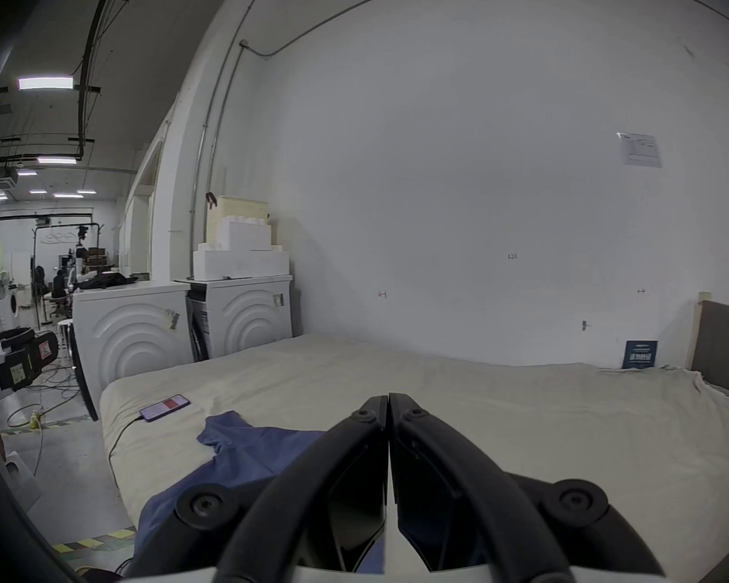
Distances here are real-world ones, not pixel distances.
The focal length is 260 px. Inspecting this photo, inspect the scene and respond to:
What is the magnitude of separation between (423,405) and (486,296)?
0.597 meters

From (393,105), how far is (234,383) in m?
1.523

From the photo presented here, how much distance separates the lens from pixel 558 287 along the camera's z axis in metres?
0.866

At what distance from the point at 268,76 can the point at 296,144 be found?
1.163 metres

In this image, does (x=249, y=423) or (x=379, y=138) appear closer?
(x=249, y=423)

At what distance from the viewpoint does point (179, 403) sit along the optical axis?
0.630 meters

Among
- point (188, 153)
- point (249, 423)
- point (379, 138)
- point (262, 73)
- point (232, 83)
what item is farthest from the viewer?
point (262, 73)

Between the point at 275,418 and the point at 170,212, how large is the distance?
182.2 cm

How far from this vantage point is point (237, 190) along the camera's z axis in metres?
2.033

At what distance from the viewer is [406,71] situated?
3.676 feet

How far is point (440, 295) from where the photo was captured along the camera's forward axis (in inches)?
46.01

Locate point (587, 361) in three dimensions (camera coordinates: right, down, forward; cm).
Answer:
(93.6, 31.1, 79.9)

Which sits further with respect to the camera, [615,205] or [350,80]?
[350,80]

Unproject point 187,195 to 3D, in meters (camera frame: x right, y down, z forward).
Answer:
(-1.418, -0.738, 1.672)

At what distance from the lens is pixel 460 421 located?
59.2 centimetres

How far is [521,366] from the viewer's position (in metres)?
0.971

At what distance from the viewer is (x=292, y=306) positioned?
176.5 centimetres

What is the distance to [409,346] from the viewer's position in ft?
4.208

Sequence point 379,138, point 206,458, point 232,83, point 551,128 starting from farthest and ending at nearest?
point 232,83 → point 379,138 → point 551,128 → point 206,458

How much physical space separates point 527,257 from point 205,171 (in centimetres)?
233.3

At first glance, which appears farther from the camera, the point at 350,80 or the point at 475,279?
the point at 350,80

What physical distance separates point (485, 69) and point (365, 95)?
0.722 metres

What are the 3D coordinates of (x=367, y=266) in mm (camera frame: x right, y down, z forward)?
(16, -136, 1386)
